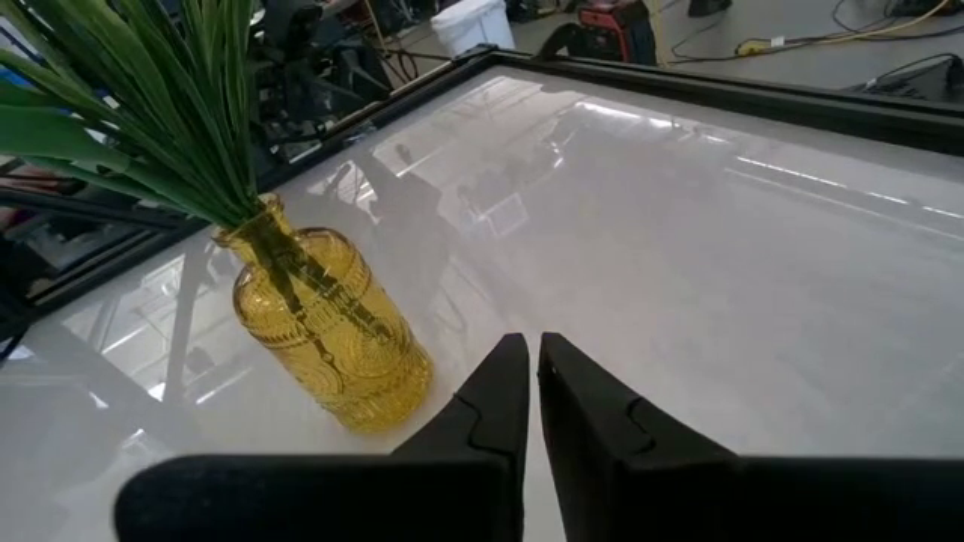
the yellow vase - width (millimetres): 57
viewer distance to the yellow vase (millimetres): 216
